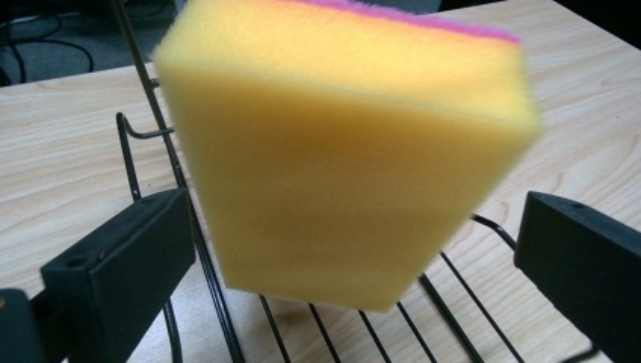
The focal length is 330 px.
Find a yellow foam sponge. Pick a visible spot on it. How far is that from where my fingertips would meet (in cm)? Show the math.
Where the fingertips would meet: pixel (350, 200), depth: about 11.2 cm
Yellow foam sponge: pixel (353, 109), depth: about 5.7 cm
Forward = object depth - fingertip depth = 5.7 - 11.2 = -5.5 cm
Right of the fingertips: about -0.5 cm
Down from the fingertips: about -1.9 cm
Total distance = sqrt(forward^2 + right^2 + down^2) = sqrt((-5.5)^2 + (-0.5)^2 + (-1.9)^2) = 5.8 cm
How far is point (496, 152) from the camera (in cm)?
6.0
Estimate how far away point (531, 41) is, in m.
0.374
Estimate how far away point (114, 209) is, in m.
0.191
